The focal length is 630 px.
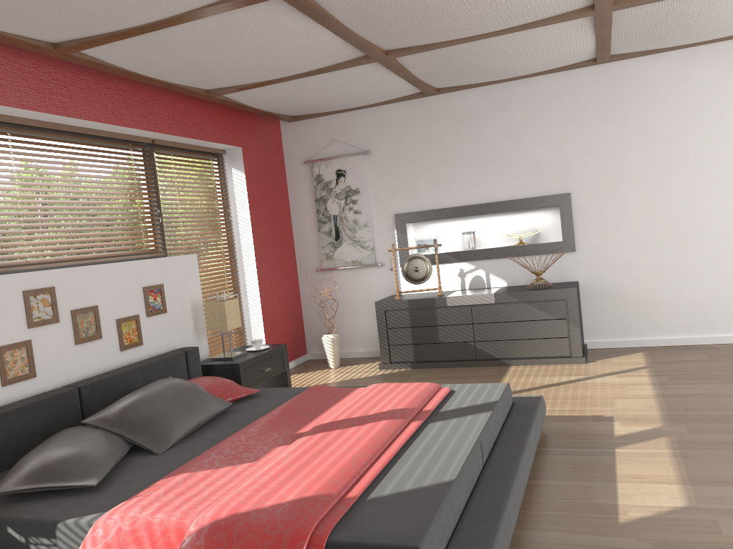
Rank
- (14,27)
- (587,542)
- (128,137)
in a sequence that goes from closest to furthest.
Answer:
(587,542)
(14,27)
(128,137)

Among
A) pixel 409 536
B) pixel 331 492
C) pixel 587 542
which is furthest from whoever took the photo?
pixel 587 542

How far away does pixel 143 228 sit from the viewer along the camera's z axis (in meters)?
4.61

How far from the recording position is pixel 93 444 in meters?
2.74

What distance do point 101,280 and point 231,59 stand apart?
5.04 feet

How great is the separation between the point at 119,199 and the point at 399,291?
2457mm

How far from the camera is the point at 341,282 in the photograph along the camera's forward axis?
6.31m

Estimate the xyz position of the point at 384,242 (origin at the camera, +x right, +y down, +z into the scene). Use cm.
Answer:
(17, -31, 611)

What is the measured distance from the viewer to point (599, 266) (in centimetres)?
546

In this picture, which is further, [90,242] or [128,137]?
[128,137]

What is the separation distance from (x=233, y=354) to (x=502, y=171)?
112 inches

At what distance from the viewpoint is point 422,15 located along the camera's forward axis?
337 cm

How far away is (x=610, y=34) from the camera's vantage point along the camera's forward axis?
14.1 feet

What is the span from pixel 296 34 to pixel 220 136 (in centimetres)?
200

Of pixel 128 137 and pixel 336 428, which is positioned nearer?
pixel 336 428

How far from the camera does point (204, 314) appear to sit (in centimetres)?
476

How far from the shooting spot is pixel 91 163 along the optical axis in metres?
4.28

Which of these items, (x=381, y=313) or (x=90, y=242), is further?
(x=381, y=313)

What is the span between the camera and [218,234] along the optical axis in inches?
221

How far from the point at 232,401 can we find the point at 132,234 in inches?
65.1

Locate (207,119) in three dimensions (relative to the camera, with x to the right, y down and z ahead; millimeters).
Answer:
(-1298, -1274, 5195)

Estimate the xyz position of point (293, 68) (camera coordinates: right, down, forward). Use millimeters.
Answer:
(-482, -1365, 4211)

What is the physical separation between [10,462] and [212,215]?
2893 millimetres
